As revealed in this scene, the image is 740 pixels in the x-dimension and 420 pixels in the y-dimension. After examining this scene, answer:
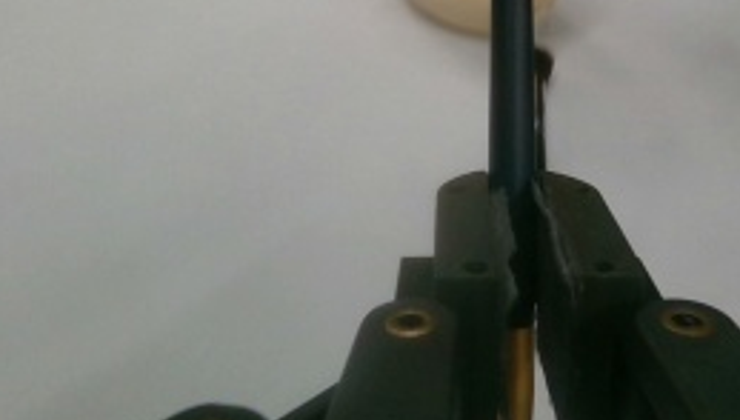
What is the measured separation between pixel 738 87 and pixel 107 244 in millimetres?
370

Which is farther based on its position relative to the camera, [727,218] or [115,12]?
[115,12]

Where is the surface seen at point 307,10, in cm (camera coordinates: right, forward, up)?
(-3.6, 36.7, 11.8)

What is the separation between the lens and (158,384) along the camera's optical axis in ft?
0.68

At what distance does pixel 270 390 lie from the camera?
0.686 ft

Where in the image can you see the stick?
[512,27]

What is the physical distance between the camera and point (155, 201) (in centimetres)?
25.8

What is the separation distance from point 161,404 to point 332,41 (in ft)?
0.71

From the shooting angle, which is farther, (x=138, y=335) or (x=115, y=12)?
(x=115, y=12)

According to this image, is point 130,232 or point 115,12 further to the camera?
point 115,12

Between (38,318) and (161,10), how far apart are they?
0.632 ft

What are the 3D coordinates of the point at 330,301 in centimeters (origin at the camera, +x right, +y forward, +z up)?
(-1.4, 23.5, -3.4)

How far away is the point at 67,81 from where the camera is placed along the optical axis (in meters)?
0.30

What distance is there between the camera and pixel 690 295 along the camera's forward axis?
0.25 meters

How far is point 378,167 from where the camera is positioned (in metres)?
0.28

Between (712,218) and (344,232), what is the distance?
182 millimetres

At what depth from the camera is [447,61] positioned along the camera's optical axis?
34.9cm

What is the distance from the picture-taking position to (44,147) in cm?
27.1
